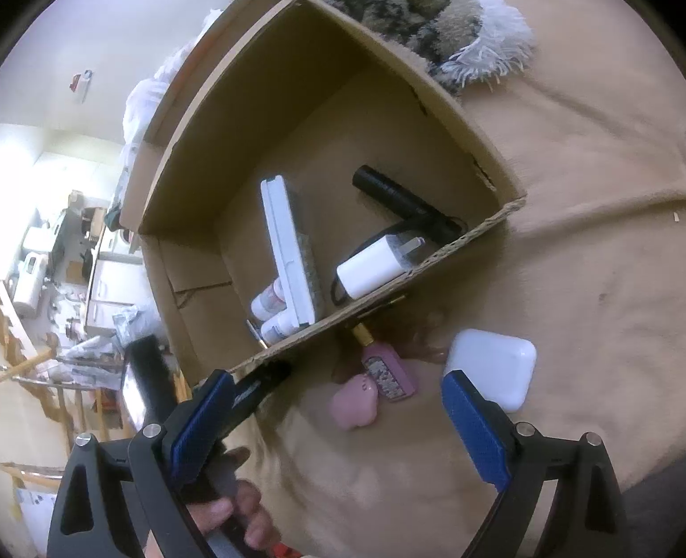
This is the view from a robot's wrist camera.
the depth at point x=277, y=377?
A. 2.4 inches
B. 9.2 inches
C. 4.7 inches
B.
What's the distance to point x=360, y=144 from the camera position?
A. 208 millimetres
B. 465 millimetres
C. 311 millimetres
A.
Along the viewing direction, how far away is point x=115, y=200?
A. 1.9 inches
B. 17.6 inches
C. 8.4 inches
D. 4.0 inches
B.
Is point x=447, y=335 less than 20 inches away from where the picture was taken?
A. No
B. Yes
B.
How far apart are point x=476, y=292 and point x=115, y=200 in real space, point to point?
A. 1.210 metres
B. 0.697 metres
B.
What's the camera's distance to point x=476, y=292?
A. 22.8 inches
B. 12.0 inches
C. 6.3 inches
C.
